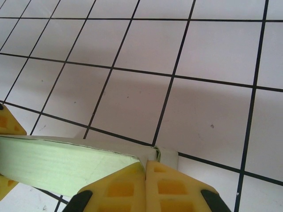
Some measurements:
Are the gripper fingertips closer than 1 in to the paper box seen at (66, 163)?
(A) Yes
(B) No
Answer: B
